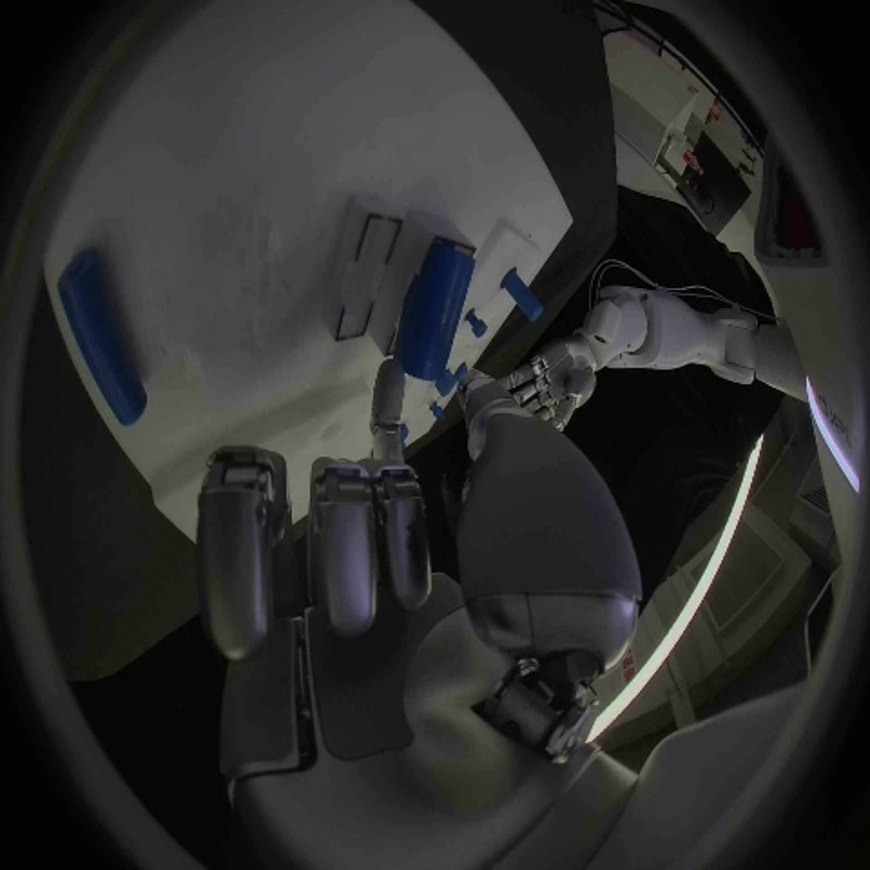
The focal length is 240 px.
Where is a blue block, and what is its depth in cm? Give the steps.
Location: (435, 309)
Edges: (405, 302), (462, 316)
Size in pixels = √((462 − 405)² + (316 − 302)²) = 59 px
True size ≈ 3.0 cm
Depth = focal length × true size ÷ size in pixels = 240 × 3.0 ÷ 59 = 12.2 cm
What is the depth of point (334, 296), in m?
0.10
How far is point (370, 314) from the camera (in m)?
0.12
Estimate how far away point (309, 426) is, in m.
0.15
